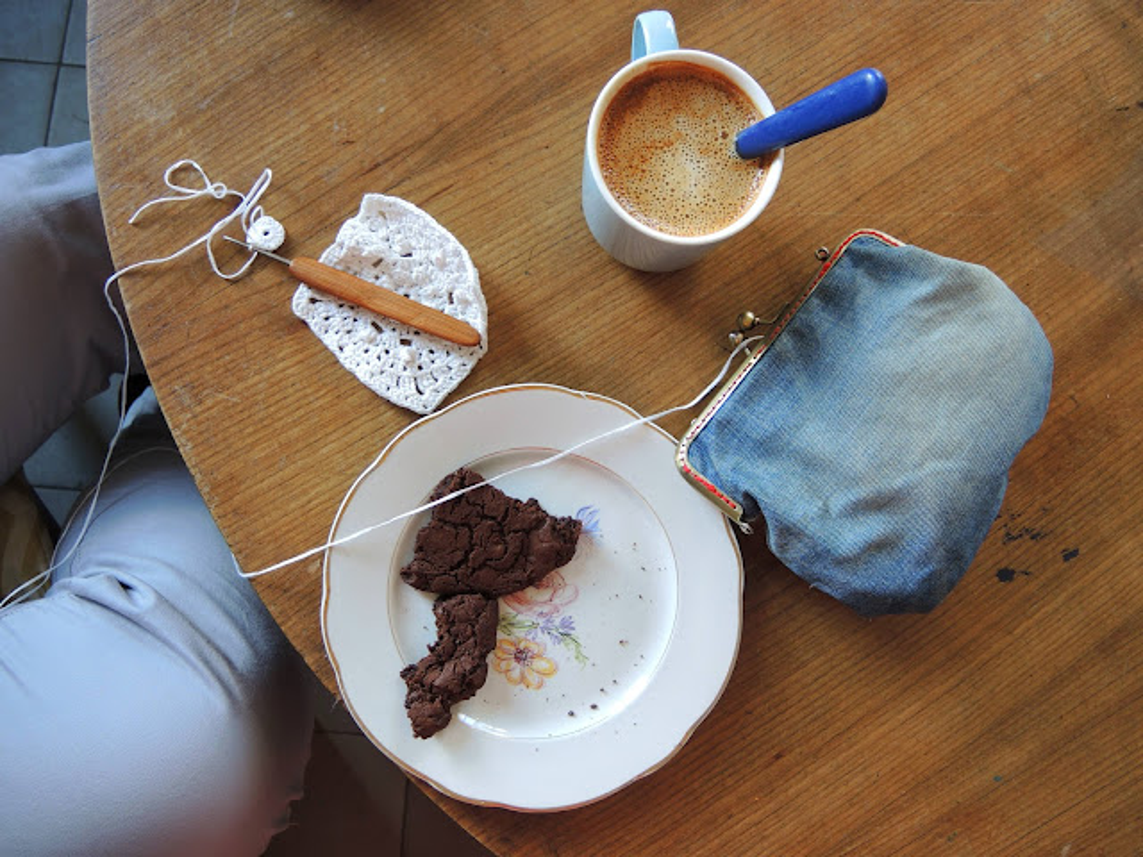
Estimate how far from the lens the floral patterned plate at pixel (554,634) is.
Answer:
46.3 centimetres
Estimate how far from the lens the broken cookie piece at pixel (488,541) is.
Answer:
44.8 centimetres
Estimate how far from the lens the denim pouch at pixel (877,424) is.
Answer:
42.1 centimetres
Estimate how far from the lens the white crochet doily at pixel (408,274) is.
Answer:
46.1 centimetres
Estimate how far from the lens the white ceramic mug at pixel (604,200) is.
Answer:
41.2 centimetres
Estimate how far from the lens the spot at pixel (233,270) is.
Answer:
46.0 centimetres
